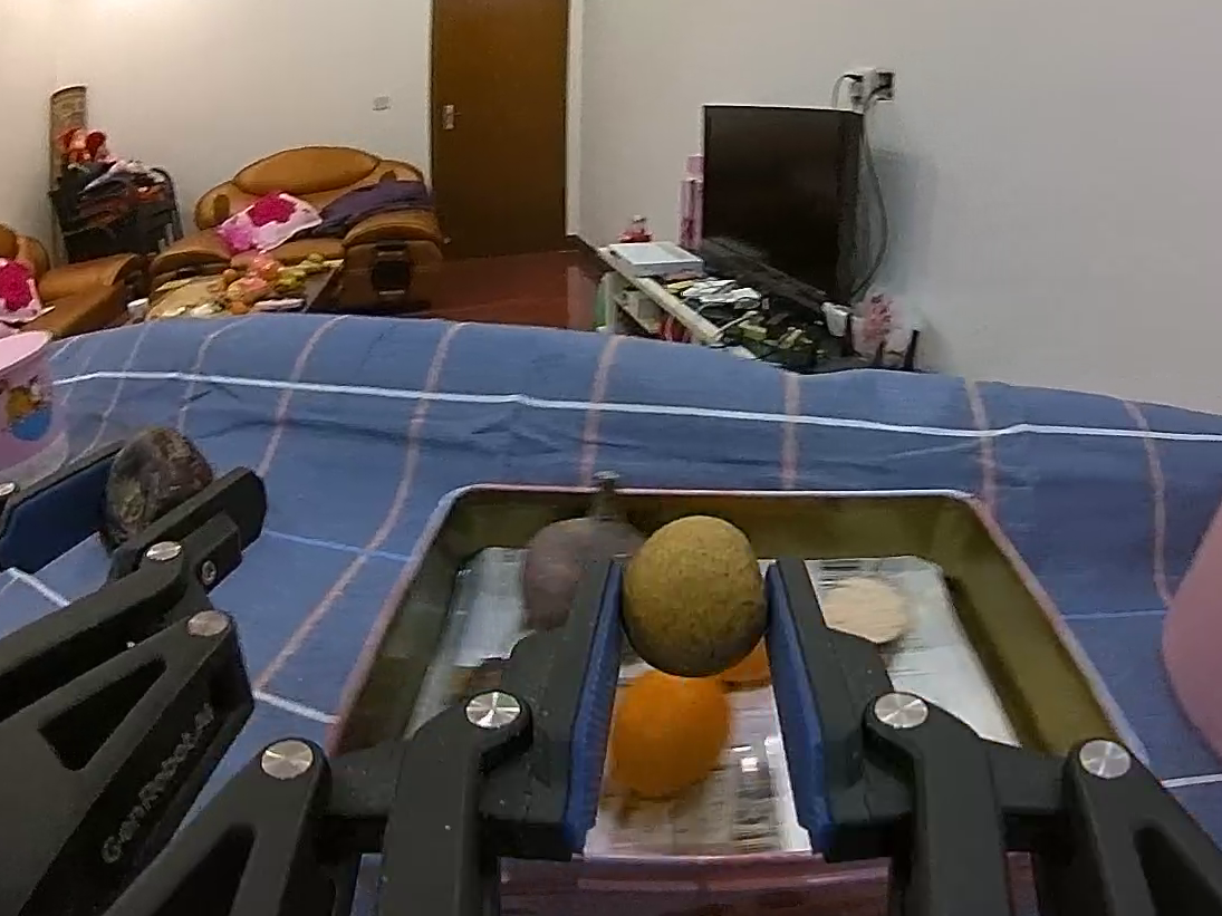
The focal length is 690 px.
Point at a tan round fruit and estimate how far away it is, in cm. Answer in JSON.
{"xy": [694, 603], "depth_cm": 10.7}
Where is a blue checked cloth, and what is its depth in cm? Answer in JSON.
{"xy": [422, 422], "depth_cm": 31.9}
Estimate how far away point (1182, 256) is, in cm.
85.2
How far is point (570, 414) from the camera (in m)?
0.315
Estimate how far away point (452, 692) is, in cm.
20.6
